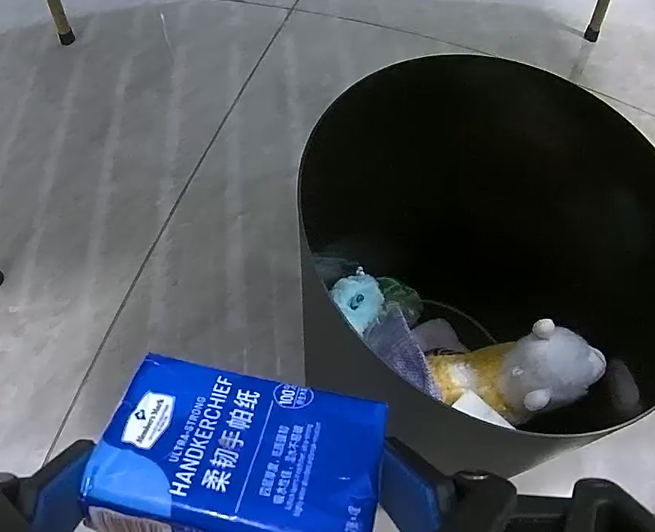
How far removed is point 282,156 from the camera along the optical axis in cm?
62.5

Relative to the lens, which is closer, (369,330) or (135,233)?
(369,330)

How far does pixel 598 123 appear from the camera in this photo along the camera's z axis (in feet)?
1.000

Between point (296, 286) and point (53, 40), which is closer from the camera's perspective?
point (296, 286)

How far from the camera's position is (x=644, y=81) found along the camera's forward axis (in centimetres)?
76.5

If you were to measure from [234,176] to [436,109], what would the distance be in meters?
0.320

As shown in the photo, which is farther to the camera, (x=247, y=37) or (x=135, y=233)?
(x=247, y=37)

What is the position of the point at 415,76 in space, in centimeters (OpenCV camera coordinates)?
(5.3, -10.9, 30.8)

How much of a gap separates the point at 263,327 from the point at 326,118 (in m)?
0.284

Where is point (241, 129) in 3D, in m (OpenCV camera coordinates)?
(-0.099, -0.163, 0.646)

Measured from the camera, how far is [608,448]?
0.472 meters

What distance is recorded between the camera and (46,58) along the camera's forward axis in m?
0.723

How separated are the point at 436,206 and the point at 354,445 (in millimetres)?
313

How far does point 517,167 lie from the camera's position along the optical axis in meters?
0.370

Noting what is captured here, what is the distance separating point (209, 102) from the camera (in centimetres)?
67.0

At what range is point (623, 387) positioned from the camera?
0.285 meters

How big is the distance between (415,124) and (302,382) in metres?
0.255

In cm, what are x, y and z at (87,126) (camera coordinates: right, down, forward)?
(-29.5, -18.1, 64.6)

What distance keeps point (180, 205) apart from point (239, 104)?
0.547 ft

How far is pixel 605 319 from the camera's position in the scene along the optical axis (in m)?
0.344

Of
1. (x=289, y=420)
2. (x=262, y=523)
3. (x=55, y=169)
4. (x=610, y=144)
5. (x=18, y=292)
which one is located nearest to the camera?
(x=262, y=523)

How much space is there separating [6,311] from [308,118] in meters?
0.409

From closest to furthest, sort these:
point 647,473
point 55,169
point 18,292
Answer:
point 647,473 → point 18,292 → point 55,169
